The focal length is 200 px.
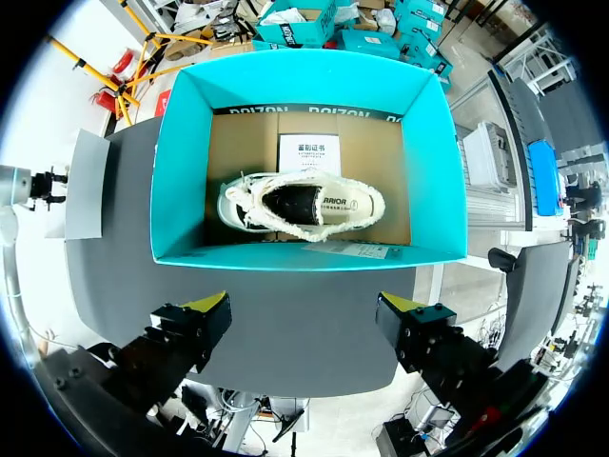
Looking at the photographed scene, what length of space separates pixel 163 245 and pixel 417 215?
0.40 m

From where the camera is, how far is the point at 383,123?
1.128 ft

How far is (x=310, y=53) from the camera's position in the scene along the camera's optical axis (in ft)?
0.66

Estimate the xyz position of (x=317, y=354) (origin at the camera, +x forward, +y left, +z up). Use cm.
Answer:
(35.2, -2.4, -26.3)

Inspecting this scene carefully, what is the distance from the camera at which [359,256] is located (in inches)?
9.08

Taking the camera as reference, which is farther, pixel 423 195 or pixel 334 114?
pixel 334 114

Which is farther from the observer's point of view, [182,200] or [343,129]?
[343,129]

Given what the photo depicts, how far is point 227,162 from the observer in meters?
0.34

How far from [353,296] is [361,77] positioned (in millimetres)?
380

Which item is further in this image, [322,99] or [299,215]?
[322,99]

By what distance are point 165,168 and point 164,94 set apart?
1621 mm

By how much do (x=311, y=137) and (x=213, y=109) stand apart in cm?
20.5

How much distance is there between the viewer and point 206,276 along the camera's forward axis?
13.72 inches

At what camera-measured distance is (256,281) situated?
349 millimetres

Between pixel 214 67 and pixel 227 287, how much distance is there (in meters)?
0.38

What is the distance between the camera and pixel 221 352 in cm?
35.0

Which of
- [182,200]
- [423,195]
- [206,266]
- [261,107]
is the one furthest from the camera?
[261,107]

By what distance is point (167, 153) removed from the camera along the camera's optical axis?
0.698 feet

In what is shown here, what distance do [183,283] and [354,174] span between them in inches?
15.80

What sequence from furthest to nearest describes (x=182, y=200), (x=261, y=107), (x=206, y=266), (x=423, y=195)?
(x=261, y=107)
(x=423, y=195)
(x=182, y=200)
(x=206, y=266)

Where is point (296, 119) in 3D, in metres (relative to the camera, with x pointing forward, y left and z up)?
(0.345, 0.018, 0.205)

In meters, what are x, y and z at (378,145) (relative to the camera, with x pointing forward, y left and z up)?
(0.346, -0.140, 0.156)

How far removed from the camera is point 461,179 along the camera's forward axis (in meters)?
0.20
